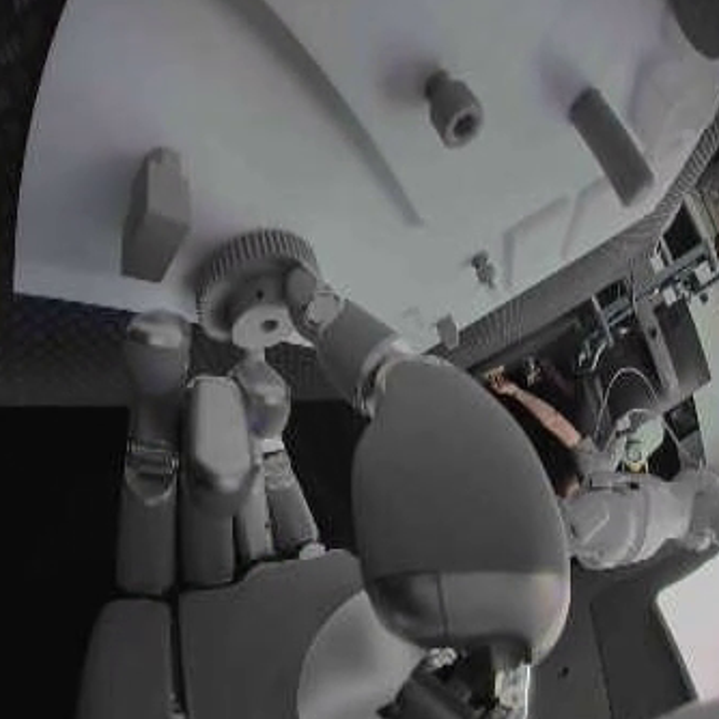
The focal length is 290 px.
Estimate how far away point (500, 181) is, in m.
0.12
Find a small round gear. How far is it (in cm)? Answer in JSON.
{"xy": [259, 278], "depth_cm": 11.3}
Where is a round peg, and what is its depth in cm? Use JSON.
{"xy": [453, 106], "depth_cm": 5.5}
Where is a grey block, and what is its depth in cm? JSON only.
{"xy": [156, 218], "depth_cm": 5.7}
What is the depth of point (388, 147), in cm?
8.0
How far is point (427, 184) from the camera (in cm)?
10.3
